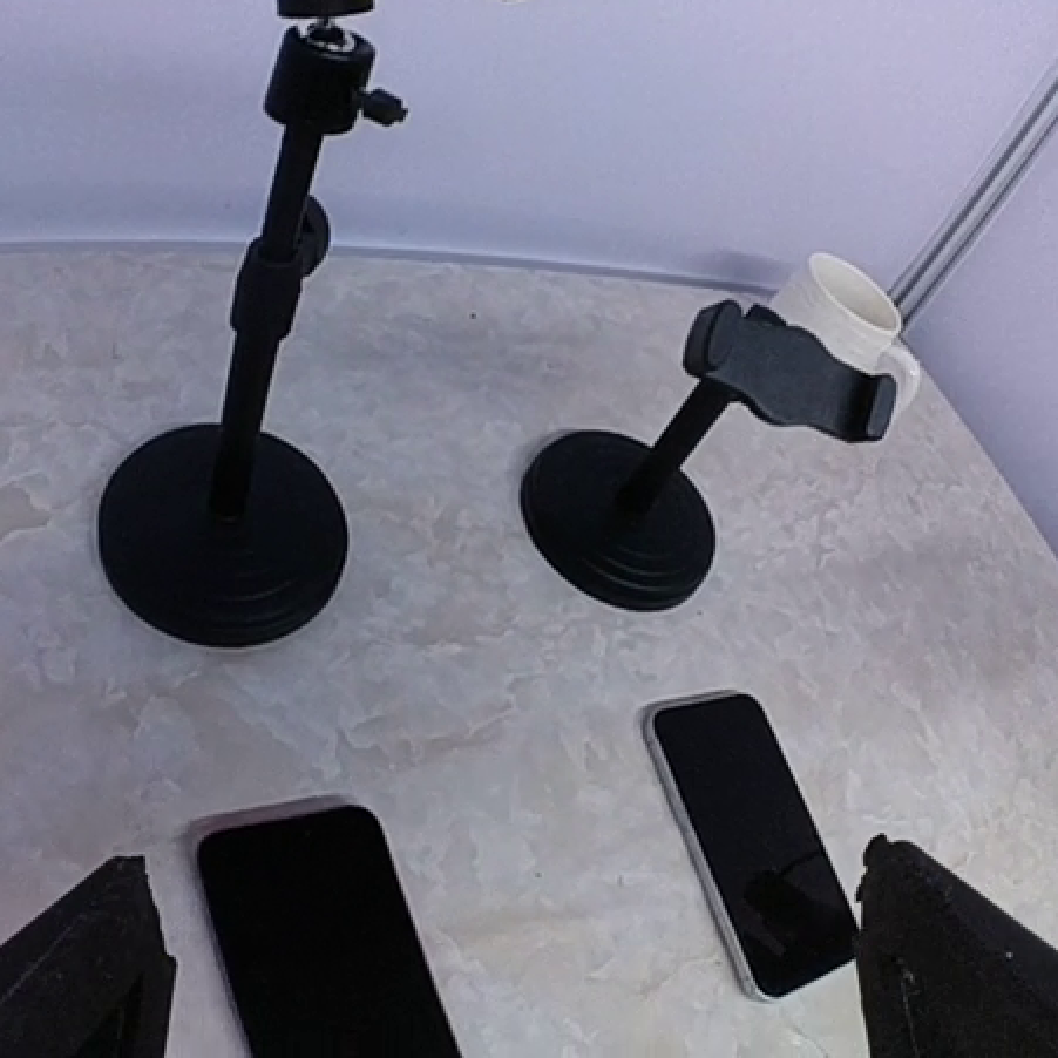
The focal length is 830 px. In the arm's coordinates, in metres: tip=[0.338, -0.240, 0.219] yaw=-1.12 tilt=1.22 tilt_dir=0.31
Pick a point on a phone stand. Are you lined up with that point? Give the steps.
Phone stand: pixel (615, 517)
Where the gripper would land if lowered straight down: (296, 1029)
Error right in the image ≈ 0.134 m
Error up in the image ≈ 0.255 m
Image right, in the arm's axes = (cos(yaw), sin(yaw)) = (cos(-1.12), sin(-1.12)) = (0.436, -0.900)
Image up, in the arm's axes = (-sin(yaw), cos(yaw)) = (0.900, 0.436)
Move = error right × image right + error up × image up = 0.134 × (0.436, -0.900) + 0.255 × (0.900, 0.436) = (0.288, -0.009) m
New position = tip + move = (0.338, -0.240) + (0.288, -0.009) = (0.626, -0.249) m
Distance to move = √(0.288² + (-0.009)²) = 0.288 m
Lined up (within 0.02 m)? 0.288 ≥ 0.02, so no
